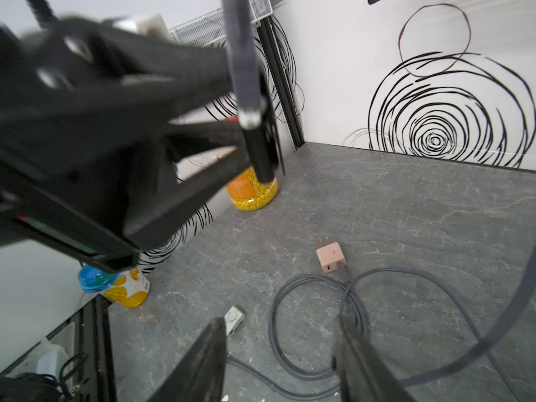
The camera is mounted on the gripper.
To crop the small silver player seen at (233, 318) out of the photo while keeping the pink charger block seen at (330, 257), which edge should you trim from: bottom or top?

bottom

Would a sideways shift to the camera's right take the gripper toward or away from the pink charger block seen at (330, 257)?

toward

Which direction, left or right, do you sweep the pink charger block seen at (330, 257) to get it farther from the gripper, as the camera sees it?

right

